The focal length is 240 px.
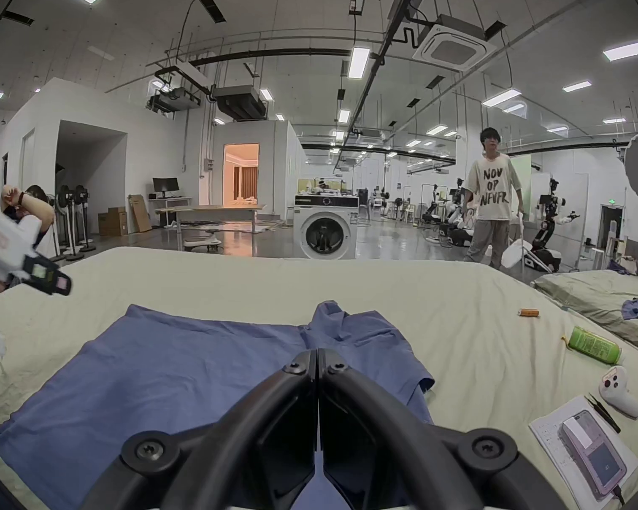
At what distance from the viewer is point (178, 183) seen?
6034mm

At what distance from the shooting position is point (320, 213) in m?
2.150

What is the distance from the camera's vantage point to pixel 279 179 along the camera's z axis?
6.826m

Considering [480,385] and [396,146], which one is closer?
[480,385]

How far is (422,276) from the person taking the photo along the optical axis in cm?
85.1

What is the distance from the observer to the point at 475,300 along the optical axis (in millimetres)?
631

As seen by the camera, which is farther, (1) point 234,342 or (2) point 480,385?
(1) point 234,342

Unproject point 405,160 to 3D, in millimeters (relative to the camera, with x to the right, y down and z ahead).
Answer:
(3080, -3379, 7767)

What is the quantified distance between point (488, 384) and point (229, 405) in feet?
1.373

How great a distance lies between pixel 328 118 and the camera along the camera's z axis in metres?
8.338

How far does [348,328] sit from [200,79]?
578.8cm

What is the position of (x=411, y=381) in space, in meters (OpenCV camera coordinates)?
(0.147, 0.202, 0.331)

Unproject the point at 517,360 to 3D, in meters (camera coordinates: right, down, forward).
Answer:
(0.403, 0.219, 0.347)

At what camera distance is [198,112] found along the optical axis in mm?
5590

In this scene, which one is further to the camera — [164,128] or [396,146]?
[396,146]

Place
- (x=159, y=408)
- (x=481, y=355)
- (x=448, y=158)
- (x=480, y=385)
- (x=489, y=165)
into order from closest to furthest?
(x=159, y=408)
(x=480, y=385)
(x=481, y=355)
(x=489, y=165)
(x=448, y=158)

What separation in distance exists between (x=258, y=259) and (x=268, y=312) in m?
0.485

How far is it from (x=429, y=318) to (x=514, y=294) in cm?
43.8

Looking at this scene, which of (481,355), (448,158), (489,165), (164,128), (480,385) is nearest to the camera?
(480,385)

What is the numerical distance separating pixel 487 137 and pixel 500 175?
1.429 ft

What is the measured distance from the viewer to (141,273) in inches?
28.87

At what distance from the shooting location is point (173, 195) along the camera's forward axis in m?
5.611

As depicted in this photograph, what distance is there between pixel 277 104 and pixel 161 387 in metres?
10.285
